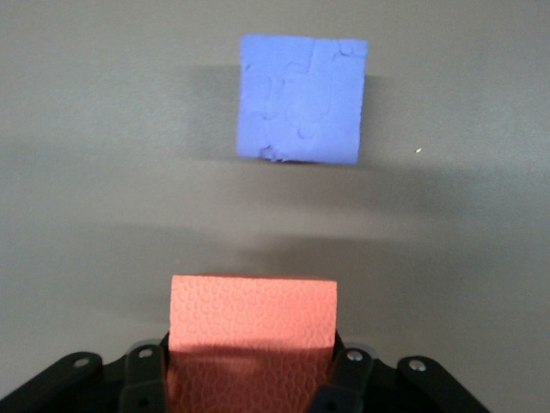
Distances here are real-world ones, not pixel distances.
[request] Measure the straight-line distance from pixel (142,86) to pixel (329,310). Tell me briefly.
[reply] Best guess: 19cm.
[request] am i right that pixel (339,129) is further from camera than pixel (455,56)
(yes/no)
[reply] No
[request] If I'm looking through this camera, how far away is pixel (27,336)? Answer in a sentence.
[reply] Pixel (27,336) sits about 25cm away.
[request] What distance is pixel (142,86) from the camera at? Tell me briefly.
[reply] Looks like 22cm.
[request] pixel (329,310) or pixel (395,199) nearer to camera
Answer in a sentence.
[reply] Pixel (329,310) is in front.
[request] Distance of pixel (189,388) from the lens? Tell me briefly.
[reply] About 11cm.
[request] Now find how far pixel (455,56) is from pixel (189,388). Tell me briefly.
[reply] 24cm
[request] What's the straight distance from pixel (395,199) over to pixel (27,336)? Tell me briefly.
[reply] 30cm or so.
